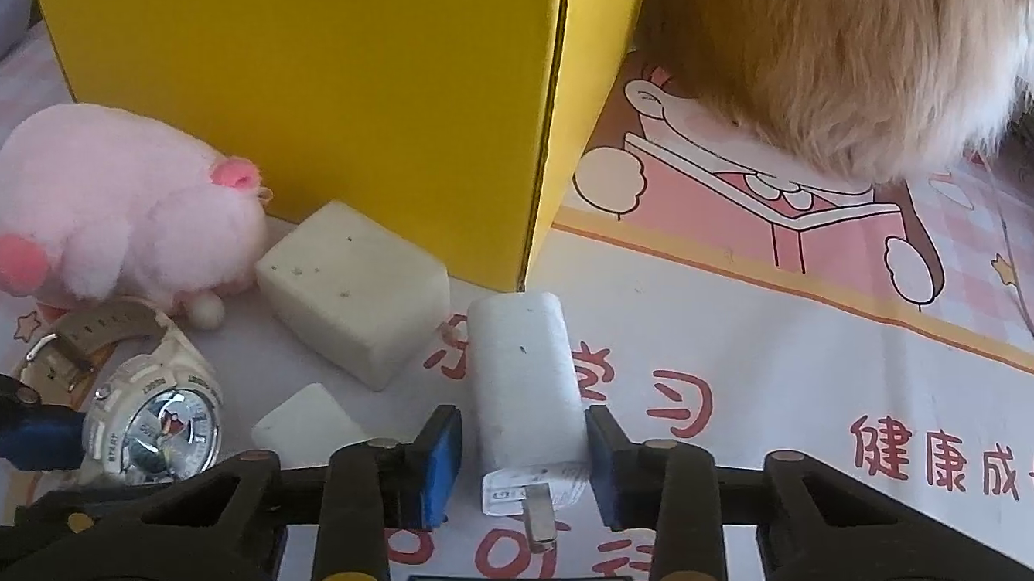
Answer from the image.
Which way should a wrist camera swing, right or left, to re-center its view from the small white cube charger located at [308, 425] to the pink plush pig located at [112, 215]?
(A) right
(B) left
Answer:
B
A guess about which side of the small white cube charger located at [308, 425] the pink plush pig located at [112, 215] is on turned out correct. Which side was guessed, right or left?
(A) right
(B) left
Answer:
B
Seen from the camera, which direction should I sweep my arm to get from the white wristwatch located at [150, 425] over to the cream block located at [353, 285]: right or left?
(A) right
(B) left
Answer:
A
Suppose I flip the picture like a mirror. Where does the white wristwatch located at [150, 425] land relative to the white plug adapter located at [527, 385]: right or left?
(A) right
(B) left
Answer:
A
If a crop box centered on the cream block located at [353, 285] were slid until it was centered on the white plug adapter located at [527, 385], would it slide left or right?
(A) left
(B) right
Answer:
B
